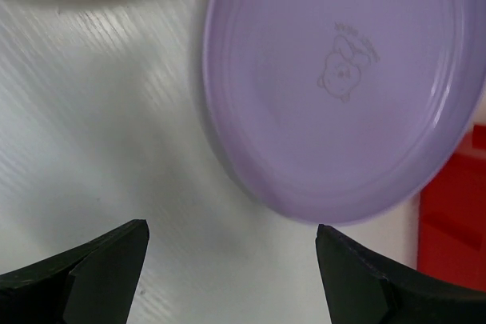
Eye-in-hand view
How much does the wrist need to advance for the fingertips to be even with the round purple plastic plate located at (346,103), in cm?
9.9 centimeters along the approach axis.
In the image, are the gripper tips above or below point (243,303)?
The gripper tips appear above point (243,303) in the image.
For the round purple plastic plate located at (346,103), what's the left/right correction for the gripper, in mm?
Looks like 75 millimeters to the right.
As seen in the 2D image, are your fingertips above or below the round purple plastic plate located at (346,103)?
The fingertips appear below the round purple plastic plate located at (346,103) in the 2D image.
